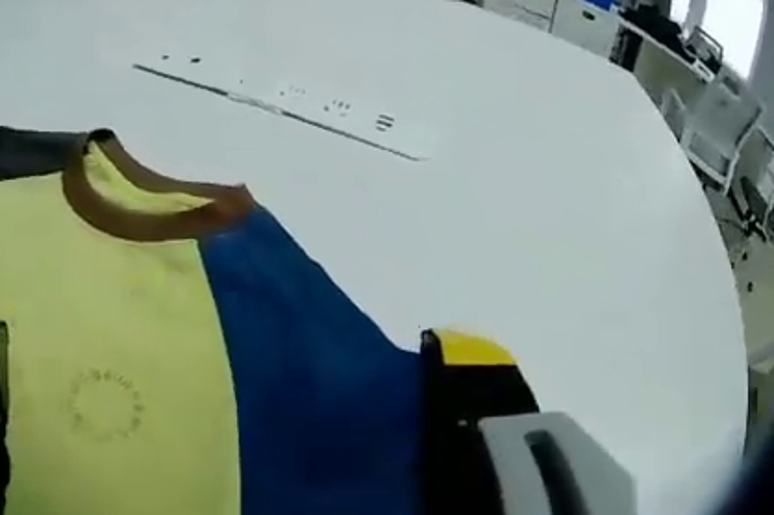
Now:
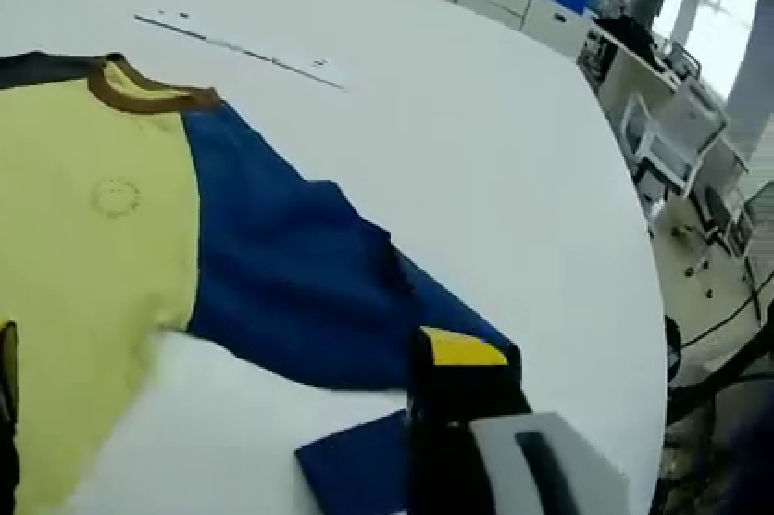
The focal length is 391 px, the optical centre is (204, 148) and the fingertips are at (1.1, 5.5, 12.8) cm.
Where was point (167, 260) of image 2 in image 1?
out of view
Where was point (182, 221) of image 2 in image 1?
[212, 461]
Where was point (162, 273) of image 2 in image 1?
out of view
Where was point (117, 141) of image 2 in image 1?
[105, 291]
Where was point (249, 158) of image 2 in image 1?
[310, 318]
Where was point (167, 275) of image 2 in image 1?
out of view
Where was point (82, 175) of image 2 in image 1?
[56, 353]
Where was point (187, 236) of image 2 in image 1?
[223, 492]
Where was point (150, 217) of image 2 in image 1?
[162, 448]
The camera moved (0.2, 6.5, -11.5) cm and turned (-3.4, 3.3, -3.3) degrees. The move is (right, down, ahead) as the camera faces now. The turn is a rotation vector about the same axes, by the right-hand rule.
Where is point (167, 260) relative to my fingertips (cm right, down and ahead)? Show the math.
Same point in image 1: out of view, so can't triangulate
Depth by eye: about 21.8 cm
Right of the camera: about -2.1 cm
Down from the camera: about 6.5 cm
From the fingertips = (right, down, depth) - fingertips = (-2.1, 6.5, 21.8) - (1.1, 5.5, 12.8) = (-3.2, 1.0, 9.0) cm
Between the fingers? no
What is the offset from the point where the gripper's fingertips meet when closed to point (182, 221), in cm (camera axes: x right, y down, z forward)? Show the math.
Same point in image 1: (212, 461)
Lens distortion: too large to triangulate
Depth by eye: about 24.0 cm
Right of the camera = (x - centre x) * depth / focal length = (182 - 204) * 24.0 / 391 = -1.4 cm
Down from the camera = (y - centre y) * depth / focal length = (221 - 148) * 24.0 / 391 = 4.5 cm
From the fingertips = (right, down, depth) - fingertips = (-1.4, 4.5, 24.0) - (1.1, 5.5, 12.8) = (-2.5, -1.0, 11.2) cm
Between the fingers? no
